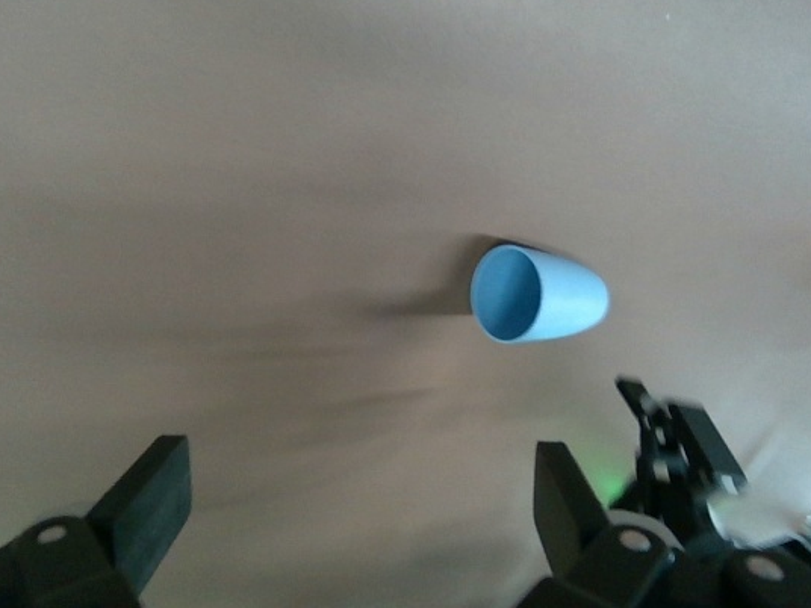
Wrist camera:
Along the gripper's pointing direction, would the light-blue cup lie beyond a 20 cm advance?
yes

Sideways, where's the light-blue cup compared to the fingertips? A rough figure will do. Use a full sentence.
The left/right displacement of the light-blue cup relative to the tool tip is 11 cm to the right.

